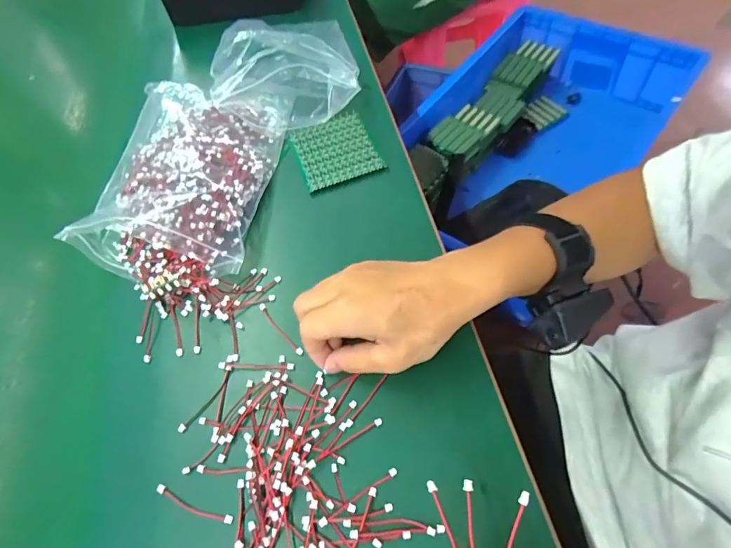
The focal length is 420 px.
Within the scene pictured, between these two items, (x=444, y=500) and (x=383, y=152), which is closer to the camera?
(x=444, y=500)

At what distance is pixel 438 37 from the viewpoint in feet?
4.983

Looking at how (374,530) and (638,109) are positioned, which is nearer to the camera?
(374,530)

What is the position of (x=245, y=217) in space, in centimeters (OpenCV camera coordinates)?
(-11.1, -5.2, 38.7)

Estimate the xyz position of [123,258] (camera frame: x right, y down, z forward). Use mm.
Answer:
(-222, -15, 386)

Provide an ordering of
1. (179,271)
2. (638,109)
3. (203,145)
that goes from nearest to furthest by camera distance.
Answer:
(179,271) → (203,145) → (638,109)

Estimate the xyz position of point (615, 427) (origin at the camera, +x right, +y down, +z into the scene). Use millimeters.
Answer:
(242, 149, 407)

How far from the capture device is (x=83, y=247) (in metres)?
0.371

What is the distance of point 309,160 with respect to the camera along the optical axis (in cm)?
42.7

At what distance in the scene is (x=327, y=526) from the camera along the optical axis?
26.5 centimetres

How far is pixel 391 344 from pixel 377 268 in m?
0.054

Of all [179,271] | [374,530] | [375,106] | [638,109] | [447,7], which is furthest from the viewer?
[447,7]

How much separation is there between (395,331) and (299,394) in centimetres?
9.8

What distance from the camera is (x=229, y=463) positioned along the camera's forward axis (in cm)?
29.1

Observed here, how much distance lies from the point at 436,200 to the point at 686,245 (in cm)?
50.1

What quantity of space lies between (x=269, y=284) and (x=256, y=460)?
0.462ft

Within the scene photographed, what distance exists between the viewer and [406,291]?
27.2 cm

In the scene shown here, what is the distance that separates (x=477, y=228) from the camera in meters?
0.744

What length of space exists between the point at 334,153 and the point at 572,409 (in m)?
0.354

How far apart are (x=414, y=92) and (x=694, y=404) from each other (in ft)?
3.443

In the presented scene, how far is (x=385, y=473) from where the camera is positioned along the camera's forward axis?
11.00 inches

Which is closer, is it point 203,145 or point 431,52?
point 203,145

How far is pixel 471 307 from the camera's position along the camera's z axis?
278 millimetres
